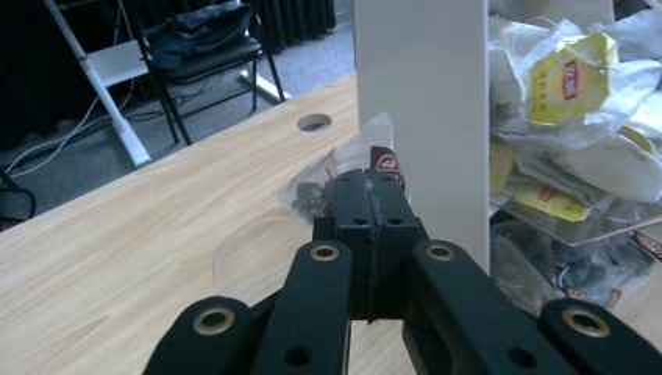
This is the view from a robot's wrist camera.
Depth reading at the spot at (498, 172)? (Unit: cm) 16.6 cm
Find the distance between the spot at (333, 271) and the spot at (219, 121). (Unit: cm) 173.2 cm
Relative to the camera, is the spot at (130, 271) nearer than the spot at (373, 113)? no
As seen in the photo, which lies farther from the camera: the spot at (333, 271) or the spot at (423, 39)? the spot at (423, 39)
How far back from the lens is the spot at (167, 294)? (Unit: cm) 30.1 cm
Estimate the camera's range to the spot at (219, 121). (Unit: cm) 167.2 cm
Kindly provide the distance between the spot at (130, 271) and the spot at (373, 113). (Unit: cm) 28.0 cm
